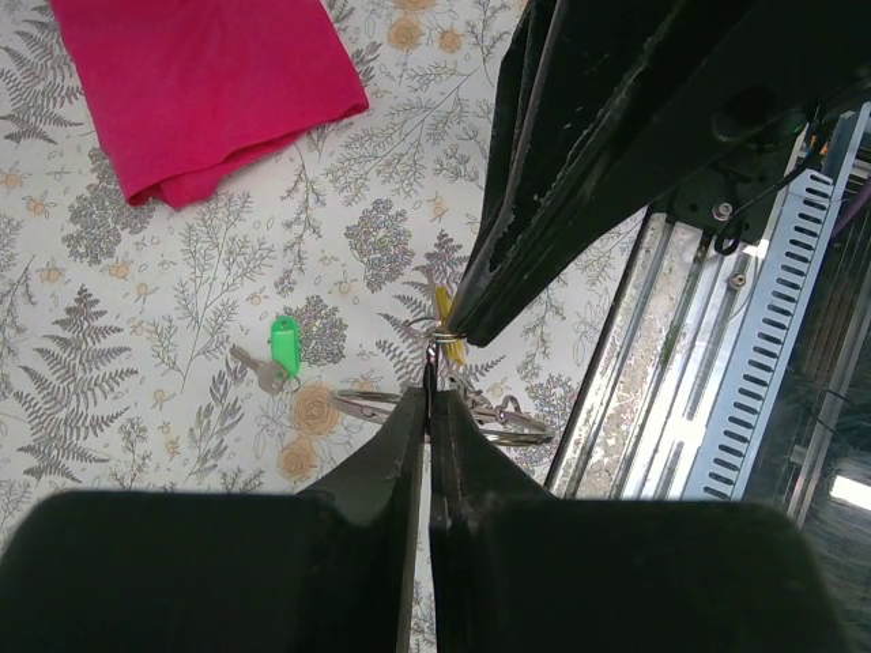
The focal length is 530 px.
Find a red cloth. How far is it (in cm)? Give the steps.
Location: (204, 80)
Opposite edges: (91, 112), (333, 25)
Span in the image = sqrt((333 - 91)**2 + (112 - 25)**2) = 257 px
True span ~ 21.1 cm
Depth = focal length * true span / span in the image = 530 * 21.1 / 257 = 43.5 cm
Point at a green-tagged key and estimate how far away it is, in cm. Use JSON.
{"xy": [282, 348], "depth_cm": 41.0}
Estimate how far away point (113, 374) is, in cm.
41.9
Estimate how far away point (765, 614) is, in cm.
2.9
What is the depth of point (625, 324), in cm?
40.0
